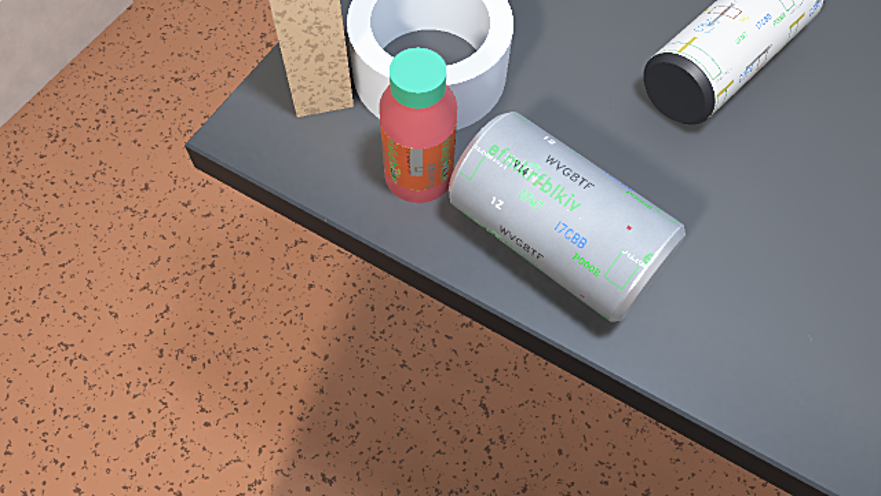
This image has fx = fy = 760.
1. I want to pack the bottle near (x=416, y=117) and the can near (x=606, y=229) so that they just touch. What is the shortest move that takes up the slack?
About 1.2 cm.
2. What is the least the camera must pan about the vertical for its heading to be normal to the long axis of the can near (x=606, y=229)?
About 40 degrees.
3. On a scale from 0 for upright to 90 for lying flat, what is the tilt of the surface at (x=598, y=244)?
About 56 degrees.
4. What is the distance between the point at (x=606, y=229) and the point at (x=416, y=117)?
About 11.6 cm.
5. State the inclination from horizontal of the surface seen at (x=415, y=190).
About 89 degrees.
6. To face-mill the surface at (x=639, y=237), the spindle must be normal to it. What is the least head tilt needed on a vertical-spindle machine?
About 6 degrees.
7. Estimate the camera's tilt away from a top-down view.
About 27 degrees.
